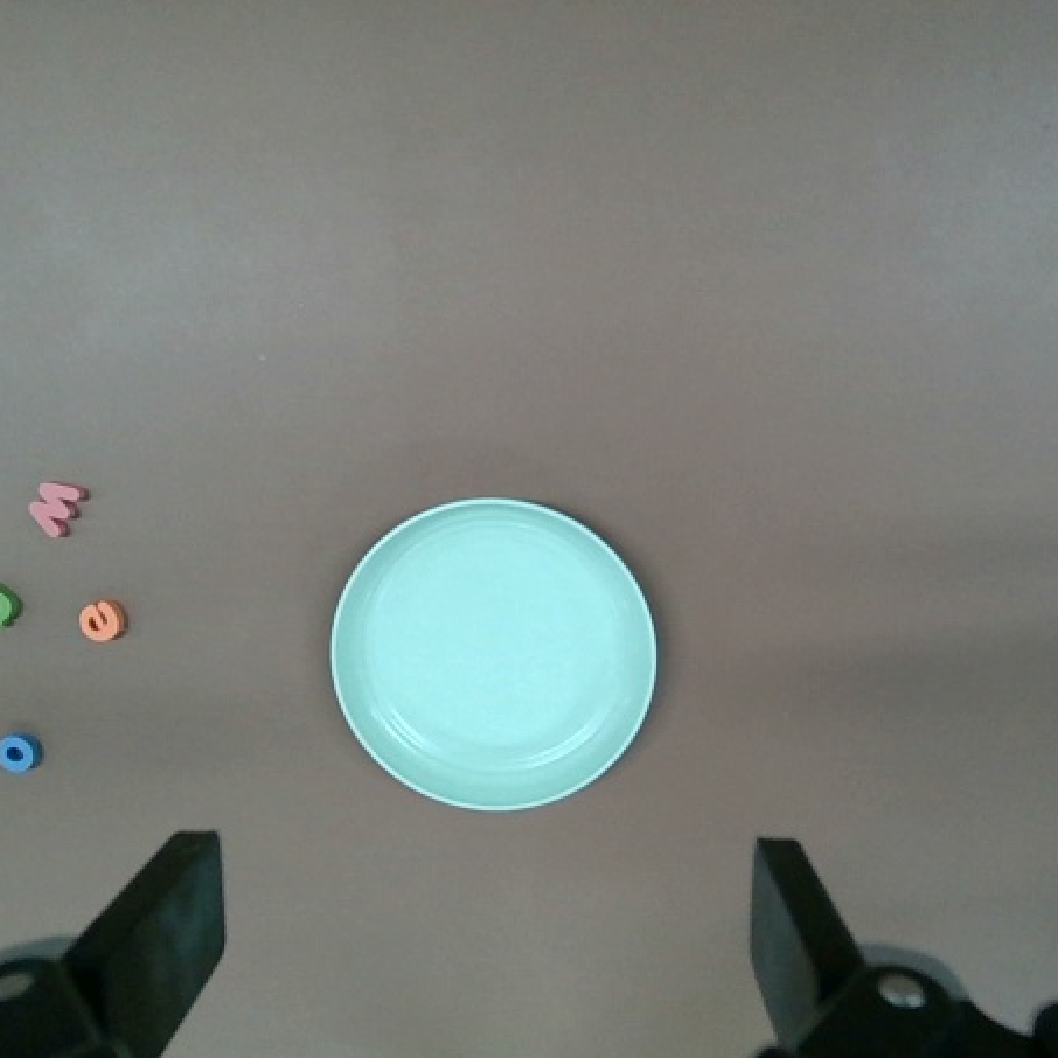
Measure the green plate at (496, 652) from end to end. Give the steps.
True span ≈ 19.9 cm
Edges: (330, 655), (657, 655)
Span in pixels = 657 - 330 = 327 px
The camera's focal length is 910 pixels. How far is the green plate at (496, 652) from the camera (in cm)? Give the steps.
Depth = focal length * true span / span in pixels = 910 * 19.9 / 327 = 55.4 cm
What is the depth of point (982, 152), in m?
0.51
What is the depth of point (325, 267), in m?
0.53
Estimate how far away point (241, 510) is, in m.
0.56
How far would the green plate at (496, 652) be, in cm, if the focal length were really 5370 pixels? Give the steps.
Depth = focal length * true span / span in pixels = 5370 * 19.9 / 327 = 326.8 cm
